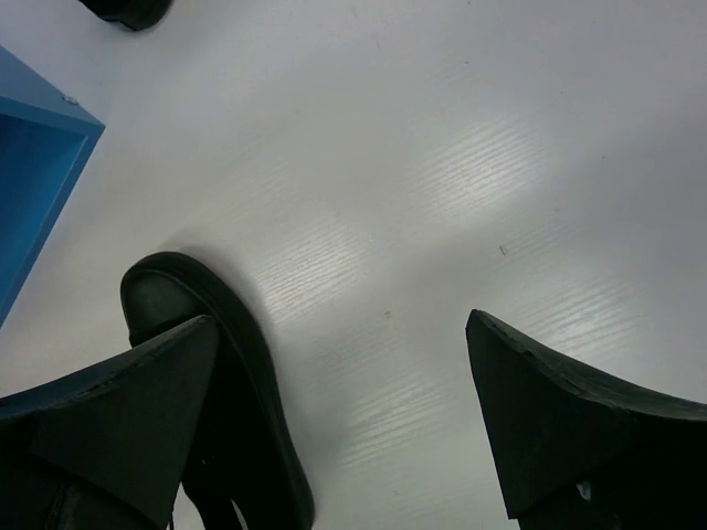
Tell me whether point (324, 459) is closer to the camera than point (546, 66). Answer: No
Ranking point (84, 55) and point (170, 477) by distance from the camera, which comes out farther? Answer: Point (84, 55)
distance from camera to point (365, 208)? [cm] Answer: 31 centimeters
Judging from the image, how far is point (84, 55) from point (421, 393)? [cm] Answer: 38 centimeters
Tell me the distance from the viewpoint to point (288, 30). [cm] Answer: 31 centimeters
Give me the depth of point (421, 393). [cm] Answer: 31 centimeters
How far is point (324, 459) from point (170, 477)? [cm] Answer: 24 centimeters
